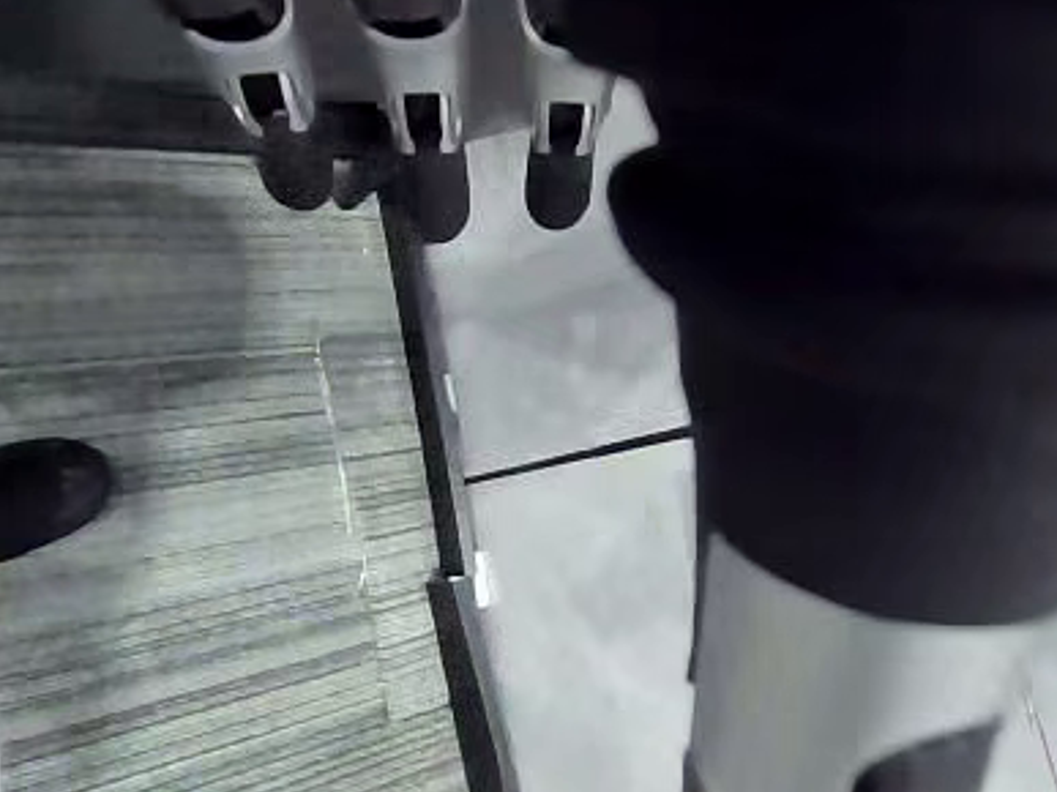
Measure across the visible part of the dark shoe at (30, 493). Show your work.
Actual size: about 6.6 cm
Edge pixels: (17, 443), (44, 544)
Apparent size = sqrt((44 - 17)^2 + (544 - 443)^2) = 105 px
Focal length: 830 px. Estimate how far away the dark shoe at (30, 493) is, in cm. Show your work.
Distance from the camera = focal length * actual size / apparent size = 830 * 6.6 / 105 = 52.2 cm
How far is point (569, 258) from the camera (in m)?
0.520
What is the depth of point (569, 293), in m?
0.524
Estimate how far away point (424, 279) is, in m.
0.690
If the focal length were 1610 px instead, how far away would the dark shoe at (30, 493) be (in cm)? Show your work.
Distance from the camera = focal length * actual size / apparent size = 1610 * 6.6 / 105 = 101.2 cm
